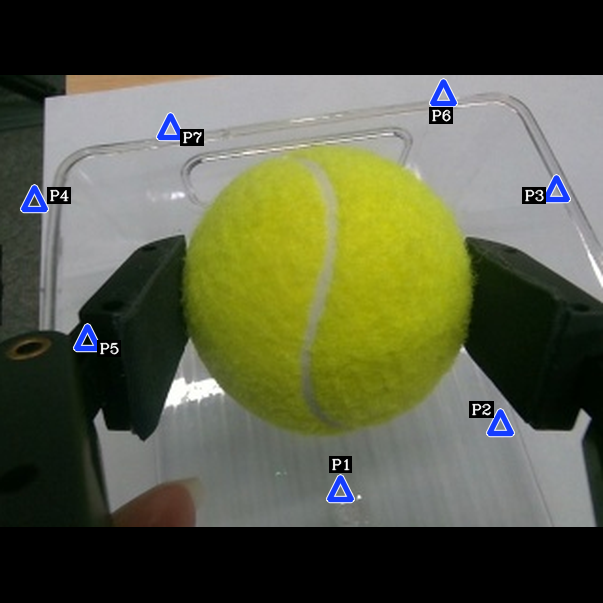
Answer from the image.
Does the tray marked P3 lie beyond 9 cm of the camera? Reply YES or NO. YES.
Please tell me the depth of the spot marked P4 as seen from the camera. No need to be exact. 100 cm.
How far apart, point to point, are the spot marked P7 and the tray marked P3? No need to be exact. 20 cm.
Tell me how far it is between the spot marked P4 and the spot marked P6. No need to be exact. 107 cm.
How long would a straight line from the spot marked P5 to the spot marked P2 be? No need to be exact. 17 cm.
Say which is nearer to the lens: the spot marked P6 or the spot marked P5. The spot marked P5.
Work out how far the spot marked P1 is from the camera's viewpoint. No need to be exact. 16 cm.
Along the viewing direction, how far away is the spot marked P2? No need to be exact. 17 cm.
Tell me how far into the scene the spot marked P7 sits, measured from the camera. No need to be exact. 23 cm.
